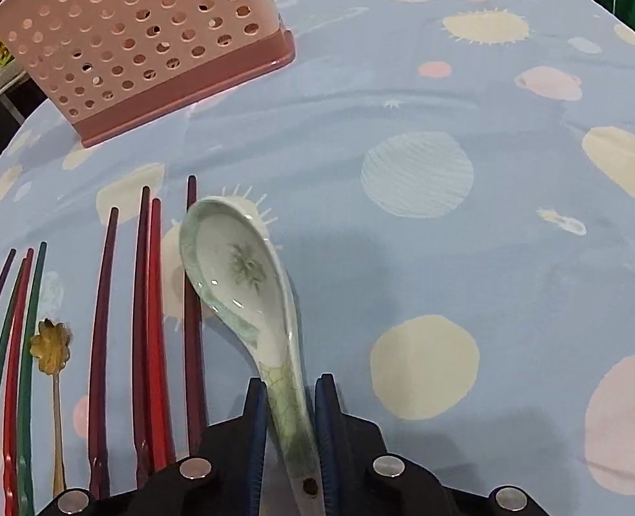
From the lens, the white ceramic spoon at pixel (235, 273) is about 0.143 m away.
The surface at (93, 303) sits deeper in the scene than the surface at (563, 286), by 0.058 m.
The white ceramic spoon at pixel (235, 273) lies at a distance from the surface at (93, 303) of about 0.090 m.
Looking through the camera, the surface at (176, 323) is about 0.155 m away.
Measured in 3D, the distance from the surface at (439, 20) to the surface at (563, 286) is 0.216 m.
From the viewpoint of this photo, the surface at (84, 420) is 0.142 m away.
